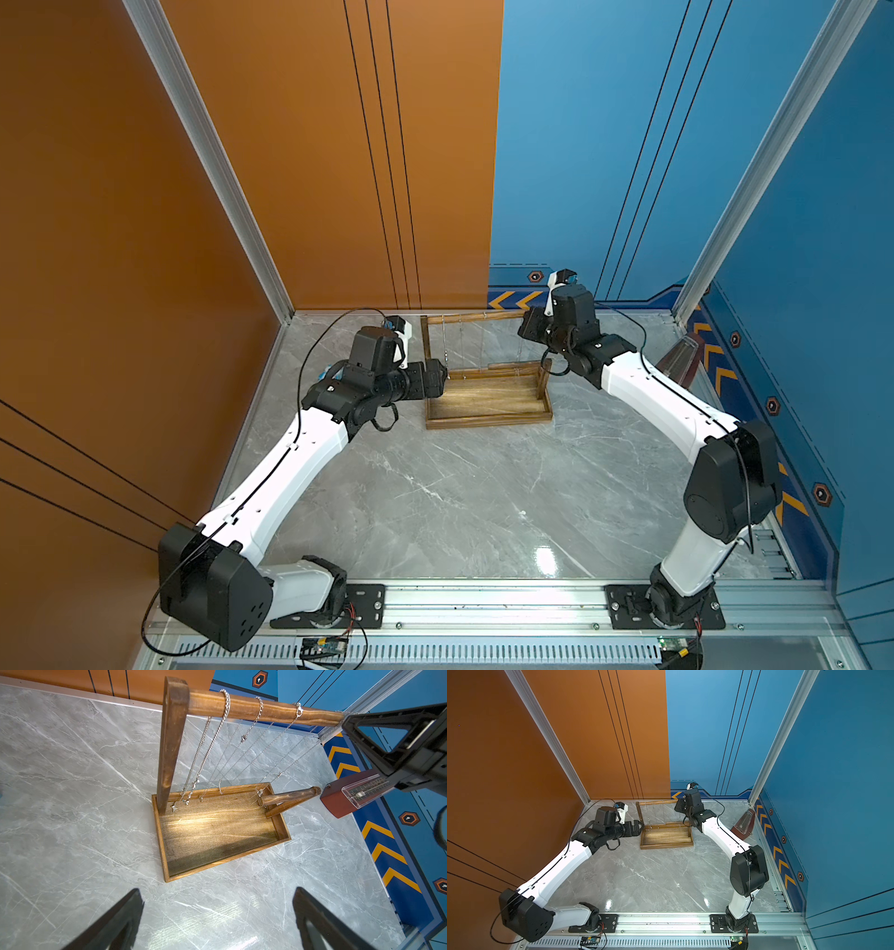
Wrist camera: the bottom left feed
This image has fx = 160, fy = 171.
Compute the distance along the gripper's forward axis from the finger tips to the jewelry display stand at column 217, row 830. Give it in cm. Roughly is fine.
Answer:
Around 23 cm.
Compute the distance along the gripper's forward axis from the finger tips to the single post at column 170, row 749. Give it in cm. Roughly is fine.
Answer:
Around 10 cm.
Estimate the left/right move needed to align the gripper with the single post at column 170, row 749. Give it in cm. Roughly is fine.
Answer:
5 cm to the left.
